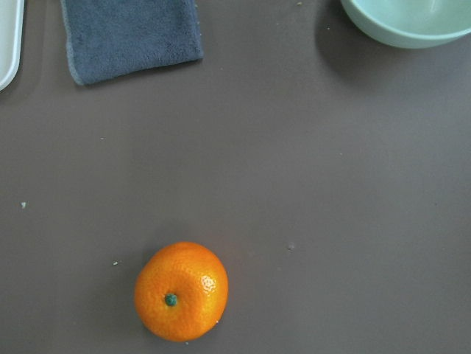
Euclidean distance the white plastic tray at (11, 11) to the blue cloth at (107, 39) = 11.3 centimeters
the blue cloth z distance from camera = 31.5 centimeters
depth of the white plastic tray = 33.7 centimeters
